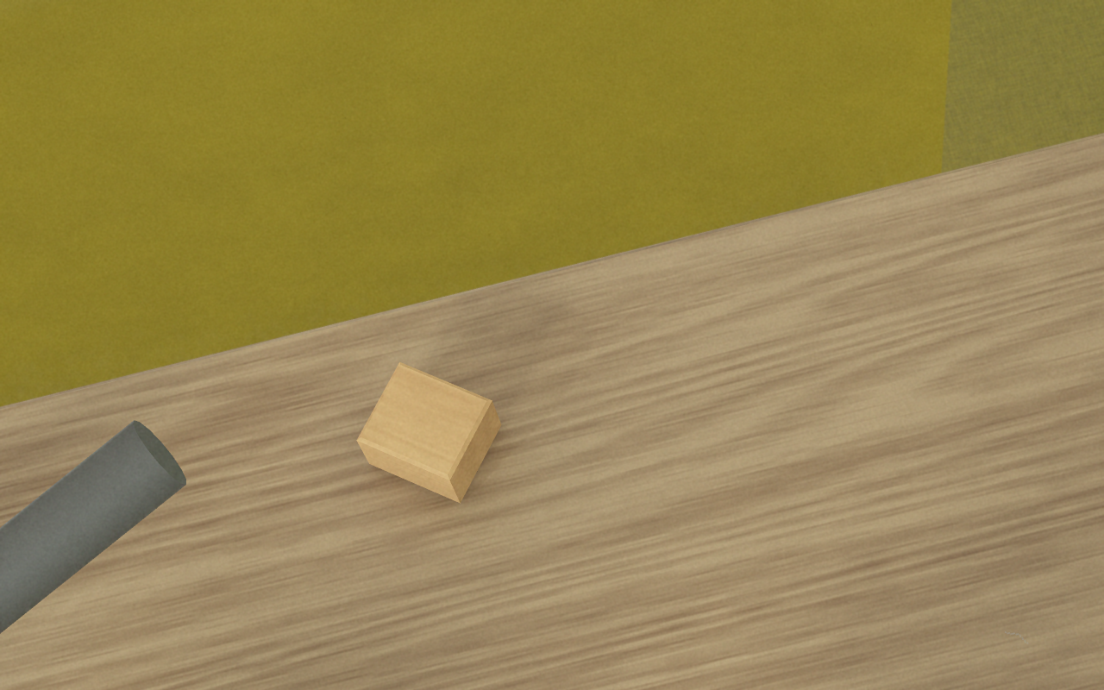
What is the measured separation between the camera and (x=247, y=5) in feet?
3.658

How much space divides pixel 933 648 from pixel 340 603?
0.548 feet

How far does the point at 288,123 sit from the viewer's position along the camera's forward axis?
3.991ft

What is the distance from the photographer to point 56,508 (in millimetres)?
612

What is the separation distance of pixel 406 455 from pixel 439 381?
0.079 feet

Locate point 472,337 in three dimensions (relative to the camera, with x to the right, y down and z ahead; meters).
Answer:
(-0.024, -0.002, 0.695)

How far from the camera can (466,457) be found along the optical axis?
662mm

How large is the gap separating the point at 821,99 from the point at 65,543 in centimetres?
77.7

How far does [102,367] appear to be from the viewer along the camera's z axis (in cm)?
141.9

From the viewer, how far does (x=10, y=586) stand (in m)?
0.612

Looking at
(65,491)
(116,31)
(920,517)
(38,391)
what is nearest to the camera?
(65,491)

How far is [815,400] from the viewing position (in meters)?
0.674

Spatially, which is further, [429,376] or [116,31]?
[116,31]

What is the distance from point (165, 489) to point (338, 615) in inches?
2.98

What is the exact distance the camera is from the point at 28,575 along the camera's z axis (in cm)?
61.2

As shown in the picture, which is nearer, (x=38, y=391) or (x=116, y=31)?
(x=116, y=31)

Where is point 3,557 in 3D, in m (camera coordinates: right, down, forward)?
(-0.143, 0.056, 0.612)

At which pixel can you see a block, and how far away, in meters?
[429,432], 0.662 meters
